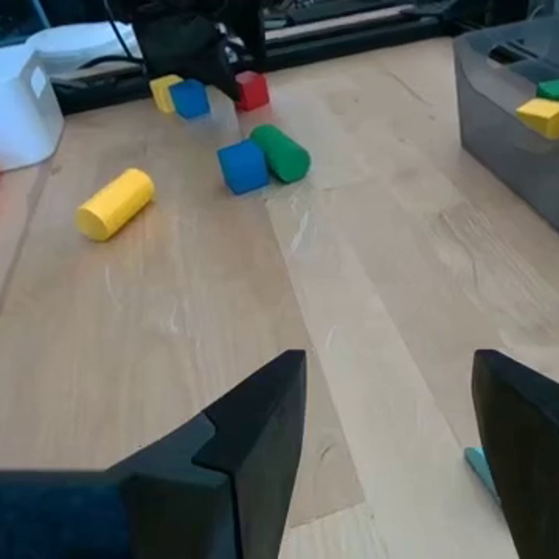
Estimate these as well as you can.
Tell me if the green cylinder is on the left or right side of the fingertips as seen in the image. left
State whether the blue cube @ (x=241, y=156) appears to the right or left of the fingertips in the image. left
